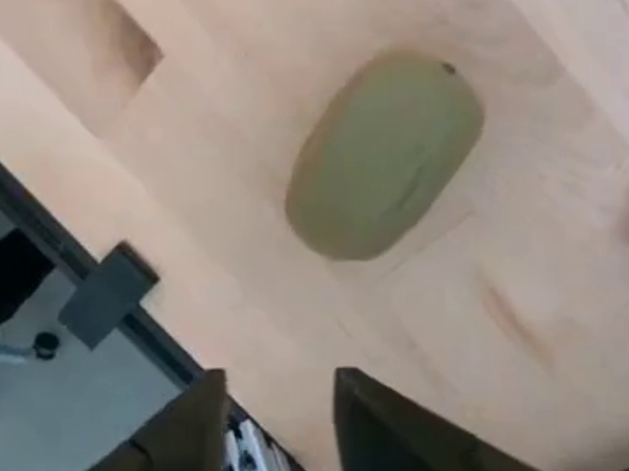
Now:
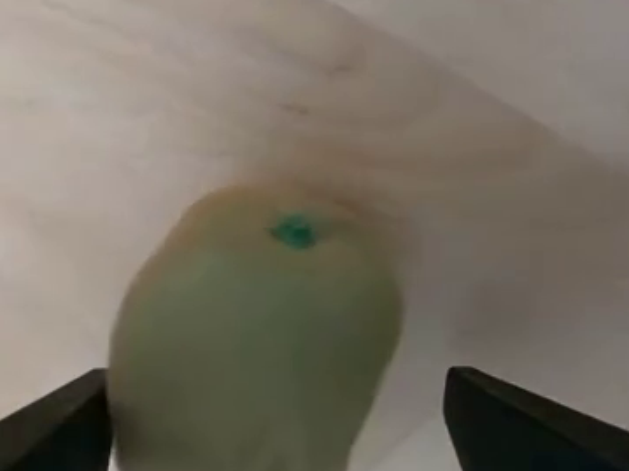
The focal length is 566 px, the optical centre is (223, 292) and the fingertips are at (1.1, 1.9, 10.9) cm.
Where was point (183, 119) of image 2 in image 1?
[370, 10]
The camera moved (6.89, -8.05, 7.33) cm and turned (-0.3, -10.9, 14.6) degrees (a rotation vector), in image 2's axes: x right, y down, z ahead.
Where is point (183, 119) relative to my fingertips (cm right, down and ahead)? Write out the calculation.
In image 1: (370, 10)
Lens distortion: small
Without the rotation = (370, 10) rotated by (0.3, 10.9, -14.6) degrees = (408, -54)
Disparity in x = 408 − 183 = 225 px
Pixels from centre = 408 − 223 = 185 px
Depth = (focal length × move right − pixels from centre × move ahead) ÷ disparity = (566 × 6.89 − 185 × 7.33) ÷ 225 = (3899.74 − 1356.05) ÷ 225 = 2543.69 ÷ 225 = 11.3 cm
Right of the camera = (x − centre x) × depth ÷ focal length = (183 − 223) × 11.3 ÷ 566 = -0.8 cm
Down from the camera = (y − centre y) × depth ÷ focal length = (119 − 292) × 11.3 ÷ 566 = -3.5 cm
From the fingertips = (right, down, depth) − fingertips = (-0.8, -3.5, 11.3) − (1.1, 1.9, 10.9) = (-1.9, -5.4, 0.4) cm
Between the fingers? no
